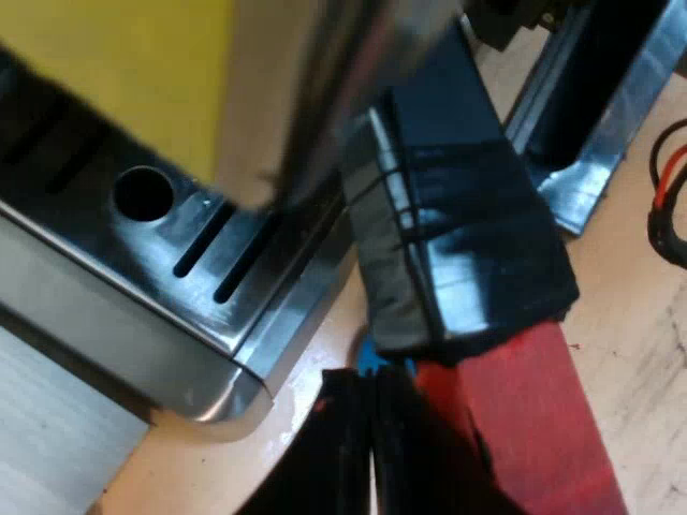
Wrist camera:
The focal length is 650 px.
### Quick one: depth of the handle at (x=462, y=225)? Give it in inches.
It's about 3.8 in away.

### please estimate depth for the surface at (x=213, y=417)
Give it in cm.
The surface at (x=213, y=417) sits about 20.4 cm away.

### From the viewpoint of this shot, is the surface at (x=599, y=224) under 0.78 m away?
yes

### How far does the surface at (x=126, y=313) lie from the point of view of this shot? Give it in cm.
Maybe 20.2 cm.

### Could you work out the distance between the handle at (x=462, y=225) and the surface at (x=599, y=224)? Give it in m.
My estimate is 0.261 m.

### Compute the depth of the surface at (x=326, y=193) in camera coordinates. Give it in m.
0.232 m.

